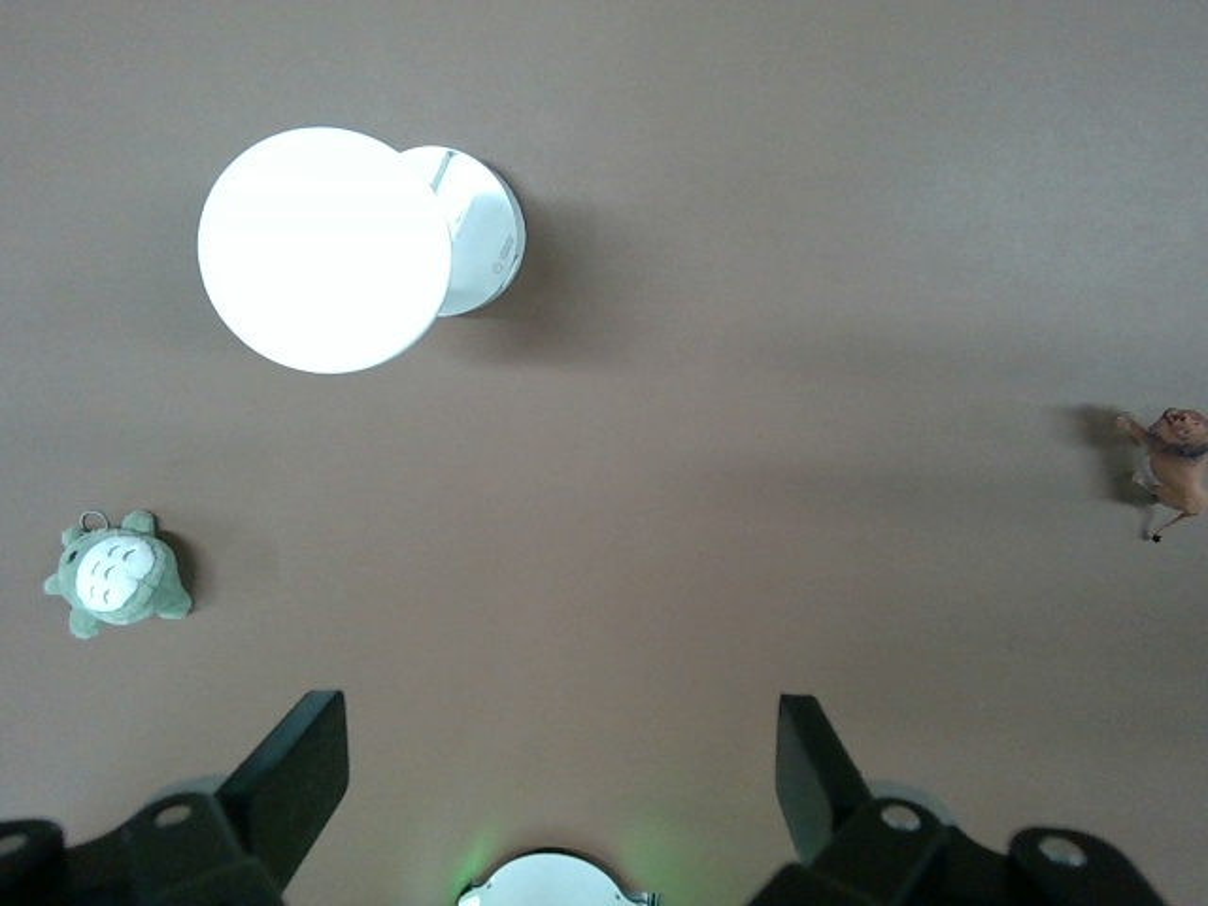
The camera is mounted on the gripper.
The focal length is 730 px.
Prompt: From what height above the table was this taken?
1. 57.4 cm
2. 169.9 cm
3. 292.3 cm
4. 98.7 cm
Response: 1.

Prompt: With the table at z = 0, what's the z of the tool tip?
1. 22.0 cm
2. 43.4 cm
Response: 2.

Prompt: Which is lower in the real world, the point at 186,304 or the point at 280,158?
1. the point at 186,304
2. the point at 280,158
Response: 1.

